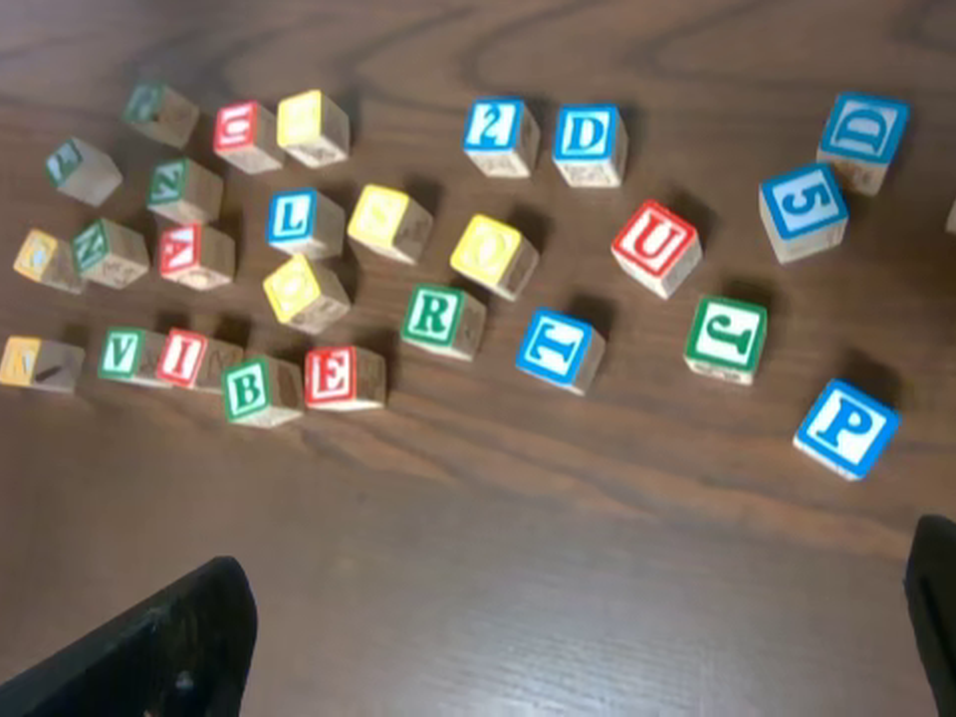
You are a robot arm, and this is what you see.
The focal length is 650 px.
The lateral correction needed for the red-faced cube at (658, 241) is to the right.
In the left-right direction, the yellow-faced cube at (494, 255) is displaced from the claw by 1.3 inches to the left.
